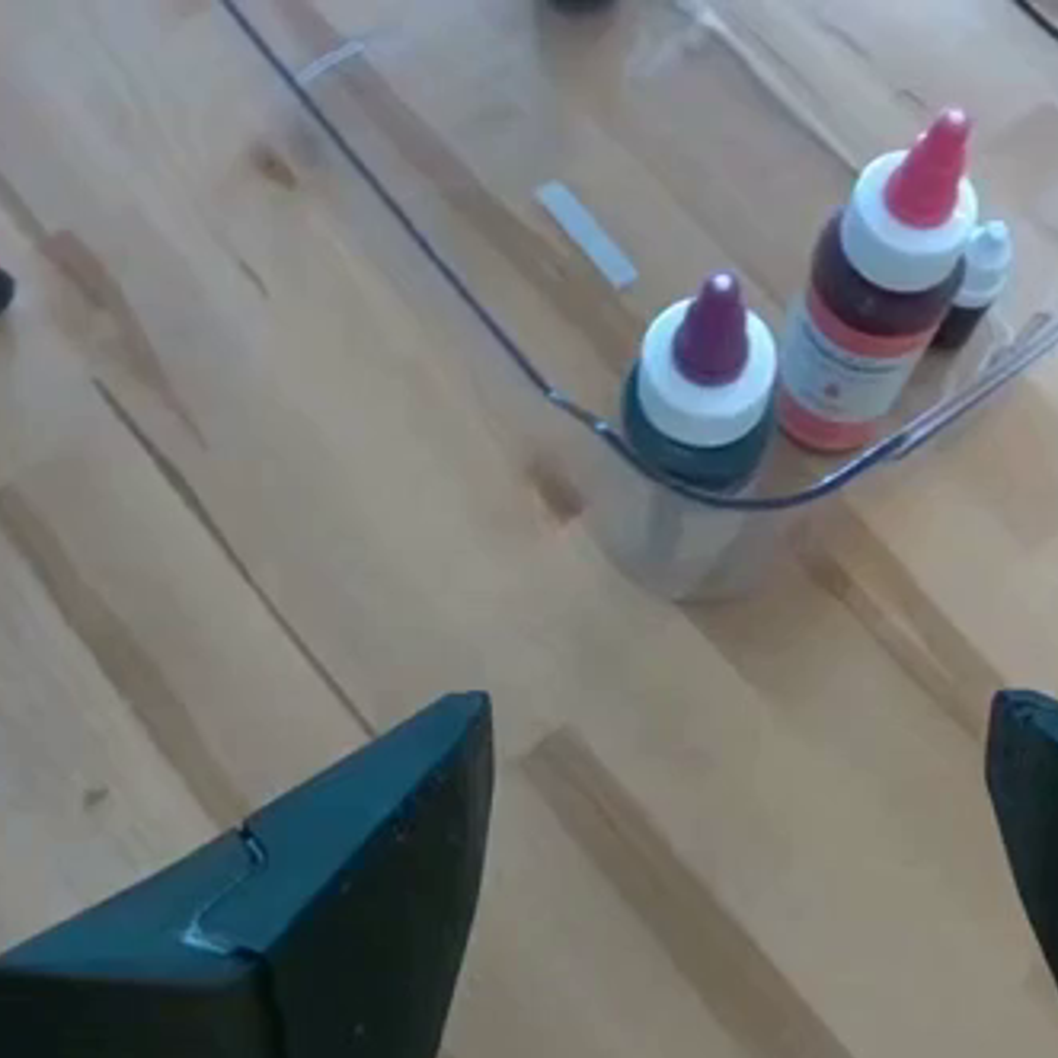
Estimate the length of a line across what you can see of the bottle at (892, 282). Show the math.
Actual size ≈ 2.6 cm
Edges: (819, 246), (945, 309)
Size in pixels = √((945 − 819)² + (309 − 246)²) = 141 px
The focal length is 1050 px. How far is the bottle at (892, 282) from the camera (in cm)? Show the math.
Depth = focal length × actual size ÷ size in pixels = 1050 × 2.6 ÷ 141 = 19.4 cm
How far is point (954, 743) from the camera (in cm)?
28.8
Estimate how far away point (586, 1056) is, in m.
0.26
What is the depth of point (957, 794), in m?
0.28
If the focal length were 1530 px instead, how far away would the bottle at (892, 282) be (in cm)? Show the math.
Depth = focal length × actual size ÷ size in pixels = 1530 × 2.6 ÷ 141 = 28.2 cm
